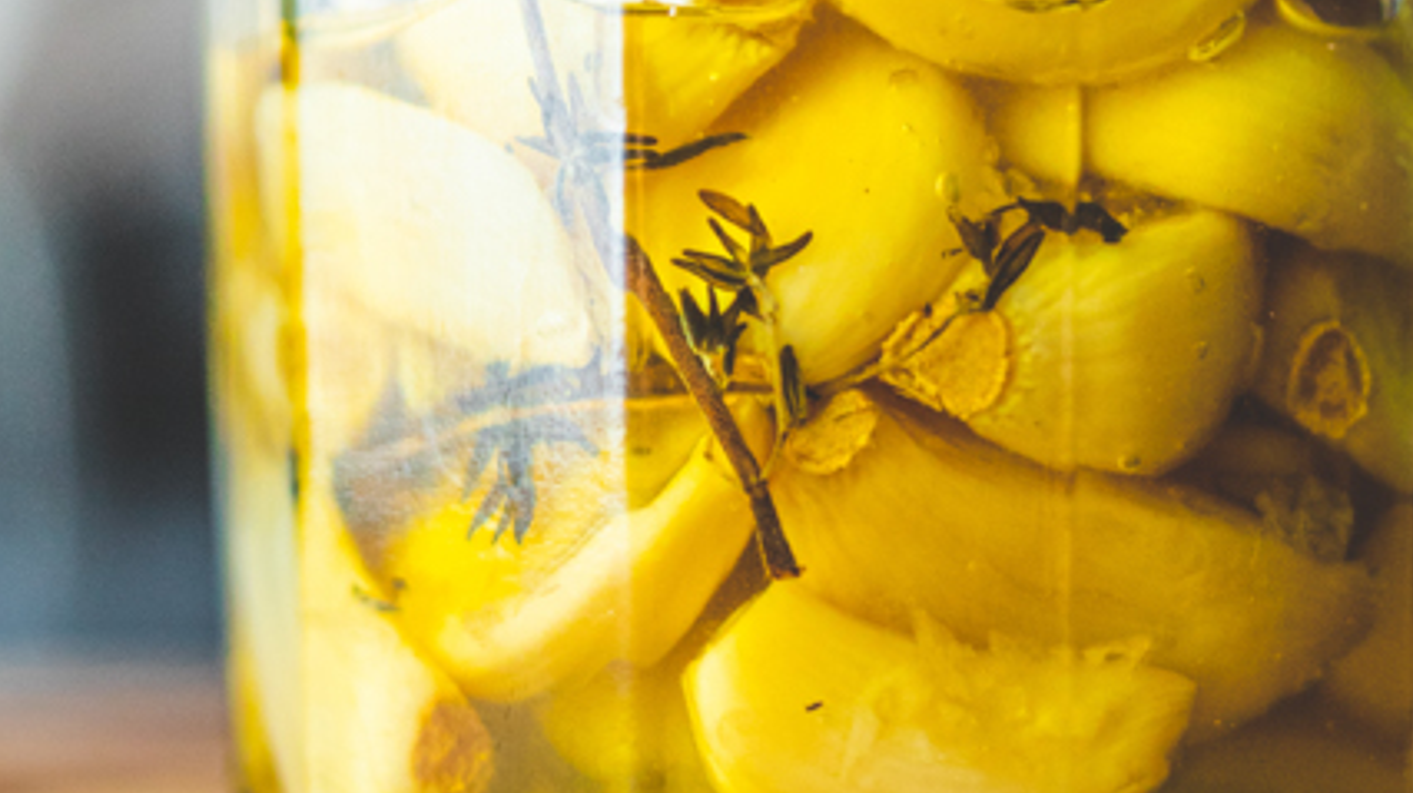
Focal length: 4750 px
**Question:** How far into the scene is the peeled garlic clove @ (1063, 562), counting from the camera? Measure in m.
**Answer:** 0.269

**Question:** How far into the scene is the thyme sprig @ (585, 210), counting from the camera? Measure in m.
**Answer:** 0.274

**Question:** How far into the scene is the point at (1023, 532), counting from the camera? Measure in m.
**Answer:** 0.269

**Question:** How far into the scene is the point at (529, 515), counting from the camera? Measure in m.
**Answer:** 0.276

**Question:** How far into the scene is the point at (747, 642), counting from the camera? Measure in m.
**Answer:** 0.266

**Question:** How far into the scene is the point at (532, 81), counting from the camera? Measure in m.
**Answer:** 0.277

